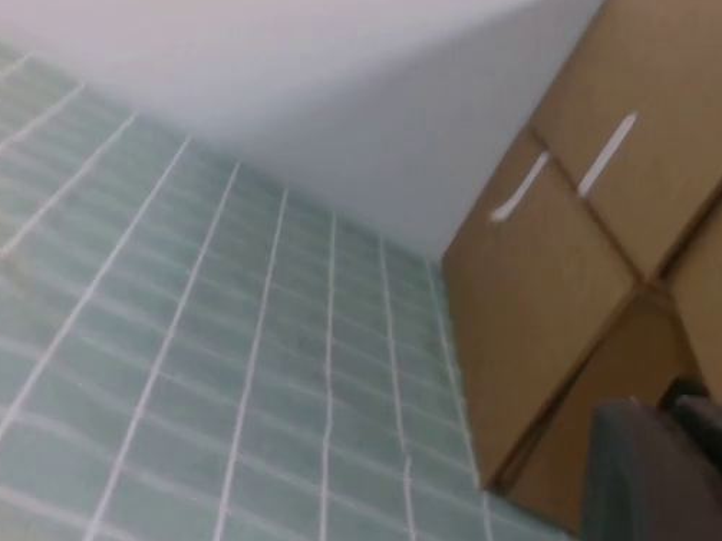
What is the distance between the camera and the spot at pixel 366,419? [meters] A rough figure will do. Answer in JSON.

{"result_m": 0.50}

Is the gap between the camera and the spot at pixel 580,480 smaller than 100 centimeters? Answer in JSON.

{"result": true}

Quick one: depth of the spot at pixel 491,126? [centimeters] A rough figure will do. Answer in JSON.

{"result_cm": 78}

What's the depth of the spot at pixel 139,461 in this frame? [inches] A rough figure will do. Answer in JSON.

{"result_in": 15}

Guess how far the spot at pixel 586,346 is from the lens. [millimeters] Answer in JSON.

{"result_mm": 467}

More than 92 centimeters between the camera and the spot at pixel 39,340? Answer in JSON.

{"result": false}

